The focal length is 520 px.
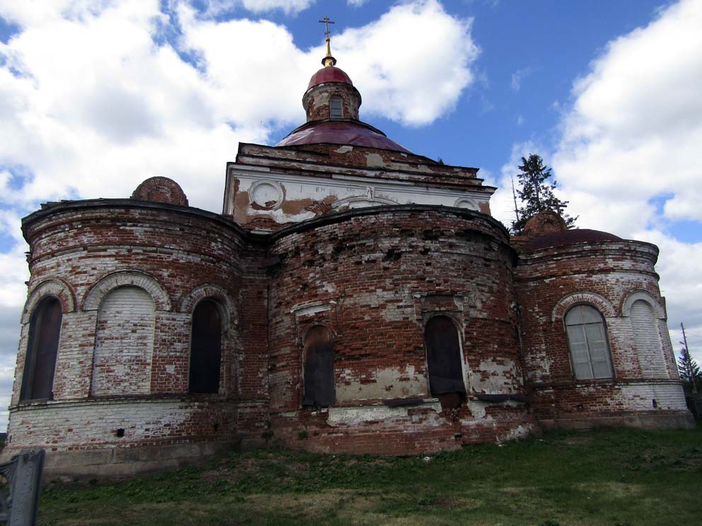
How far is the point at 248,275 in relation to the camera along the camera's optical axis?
40.9ft

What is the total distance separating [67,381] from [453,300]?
7.53 m

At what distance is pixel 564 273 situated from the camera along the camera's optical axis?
14.6 metres

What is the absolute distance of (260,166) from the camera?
15258mm

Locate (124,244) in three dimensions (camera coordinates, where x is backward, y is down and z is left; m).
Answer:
(-10.45, -0.37, 4.53)

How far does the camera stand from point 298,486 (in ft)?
26.3

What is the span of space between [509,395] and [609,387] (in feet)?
15.1

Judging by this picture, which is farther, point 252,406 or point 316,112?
point 316,112

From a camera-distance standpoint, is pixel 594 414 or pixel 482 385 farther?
pixel 594 414

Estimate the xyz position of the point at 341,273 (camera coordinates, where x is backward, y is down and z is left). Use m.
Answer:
(-10.92, 0.23, 0.20)

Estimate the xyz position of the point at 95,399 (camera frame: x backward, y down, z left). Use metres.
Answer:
(-9.45, 2.48, 4.63)

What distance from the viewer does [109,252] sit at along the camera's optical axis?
1036 cm

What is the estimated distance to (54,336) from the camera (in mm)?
10375

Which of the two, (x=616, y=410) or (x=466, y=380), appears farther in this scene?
(x=616, y=410)

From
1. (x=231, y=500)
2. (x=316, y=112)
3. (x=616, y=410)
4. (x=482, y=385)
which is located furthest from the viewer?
(x=316, y=112)

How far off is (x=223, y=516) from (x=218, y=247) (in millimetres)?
6242

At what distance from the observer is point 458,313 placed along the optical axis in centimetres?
1062

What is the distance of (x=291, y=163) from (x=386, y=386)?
8444mm

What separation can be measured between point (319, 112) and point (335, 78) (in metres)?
1.79

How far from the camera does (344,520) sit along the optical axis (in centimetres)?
627

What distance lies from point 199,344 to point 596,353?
10.1 m

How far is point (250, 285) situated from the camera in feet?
40.7

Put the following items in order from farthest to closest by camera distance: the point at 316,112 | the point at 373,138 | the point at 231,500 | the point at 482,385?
1. the point at 316,112
2. the point at 373,138
3. the point at 482,385
4. the point at 231,500
